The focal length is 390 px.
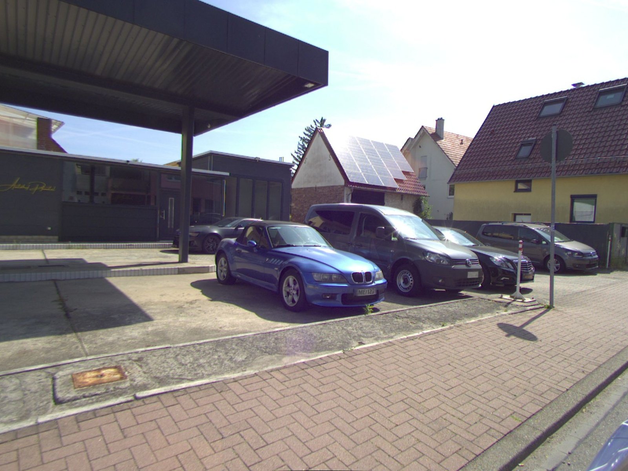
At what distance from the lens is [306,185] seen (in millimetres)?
27790

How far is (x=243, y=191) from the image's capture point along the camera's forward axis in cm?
1900

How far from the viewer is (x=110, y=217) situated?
14389 mm

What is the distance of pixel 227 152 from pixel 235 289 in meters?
13.5

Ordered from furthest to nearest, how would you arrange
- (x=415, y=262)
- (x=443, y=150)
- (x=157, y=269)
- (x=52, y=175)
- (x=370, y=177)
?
(x=443, y=150) > (x=370, y=177) > (x=52, y=175) > (x=157, y=269) > (x=415, y=262)

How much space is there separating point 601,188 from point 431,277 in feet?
49.4

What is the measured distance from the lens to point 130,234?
48.7 feet

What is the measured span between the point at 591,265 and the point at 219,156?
50.3ft

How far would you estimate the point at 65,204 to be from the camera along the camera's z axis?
1349 cm

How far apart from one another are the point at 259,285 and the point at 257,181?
1451 centimetres

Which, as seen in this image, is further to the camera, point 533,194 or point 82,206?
point 533,194

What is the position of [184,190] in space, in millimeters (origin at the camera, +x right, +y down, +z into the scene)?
(-6195, -2075, 18762)

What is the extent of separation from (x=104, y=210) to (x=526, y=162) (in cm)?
1984

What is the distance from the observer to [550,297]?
814 cm

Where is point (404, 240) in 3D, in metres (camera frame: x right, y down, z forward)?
(1.65, 0.09, 7.12)

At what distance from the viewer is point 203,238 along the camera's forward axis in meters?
7.53

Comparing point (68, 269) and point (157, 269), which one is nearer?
point (68, 269)

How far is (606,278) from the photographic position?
1139cm

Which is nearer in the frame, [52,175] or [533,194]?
[52,175]

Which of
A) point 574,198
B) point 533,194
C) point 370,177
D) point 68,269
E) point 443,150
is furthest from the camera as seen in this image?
point 443,150

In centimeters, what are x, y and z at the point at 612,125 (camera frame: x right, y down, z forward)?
(1427, -507, 1833)

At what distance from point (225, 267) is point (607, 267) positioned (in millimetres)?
13998

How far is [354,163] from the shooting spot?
2671 centimetres
